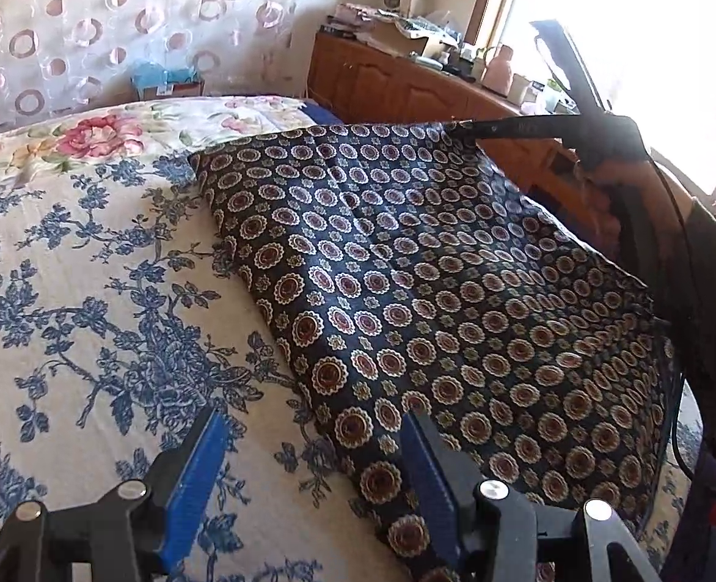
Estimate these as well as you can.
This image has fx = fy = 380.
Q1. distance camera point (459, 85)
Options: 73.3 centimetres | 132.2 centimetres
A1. 132.2 centimetres

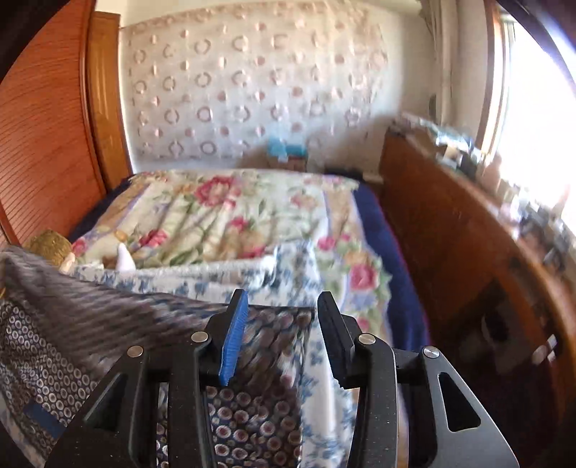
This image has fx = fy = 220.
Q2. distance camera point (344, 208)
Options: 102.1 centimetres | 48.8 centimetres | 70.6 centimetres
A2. 102.1 centimetres

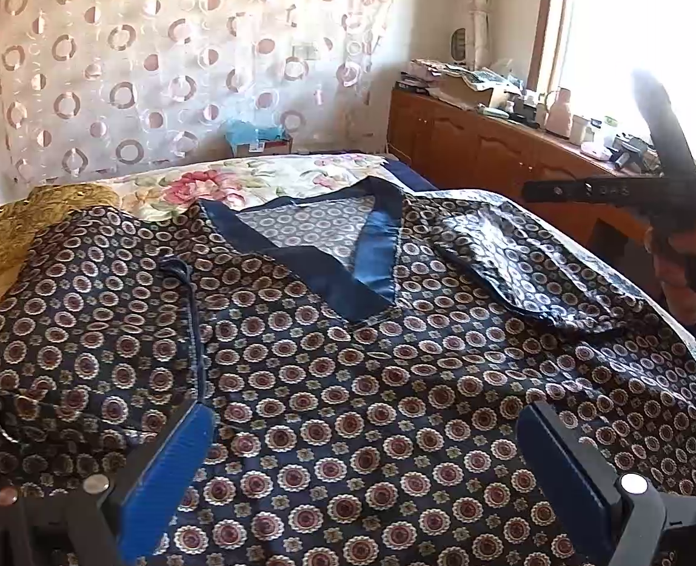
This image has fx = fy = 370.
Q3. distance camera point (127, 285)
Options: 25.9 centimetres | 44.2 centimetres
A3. 25.9 centimetres

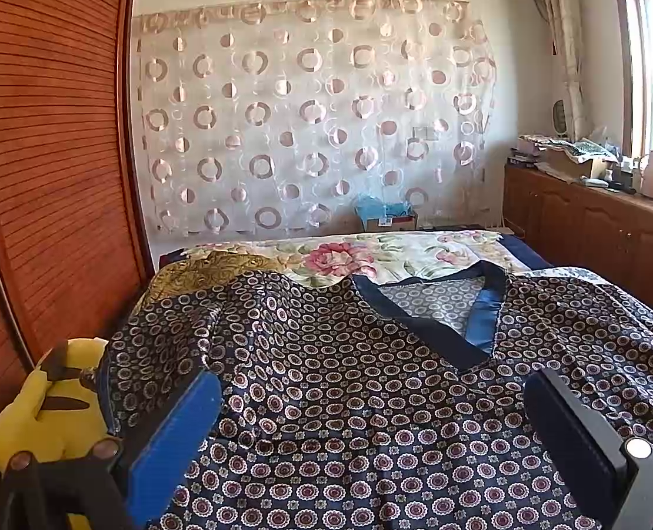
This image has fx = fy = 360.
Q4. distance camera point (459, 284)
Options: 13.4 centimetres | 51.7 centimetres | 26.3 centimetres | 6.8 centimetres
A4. 51.7 centimetres

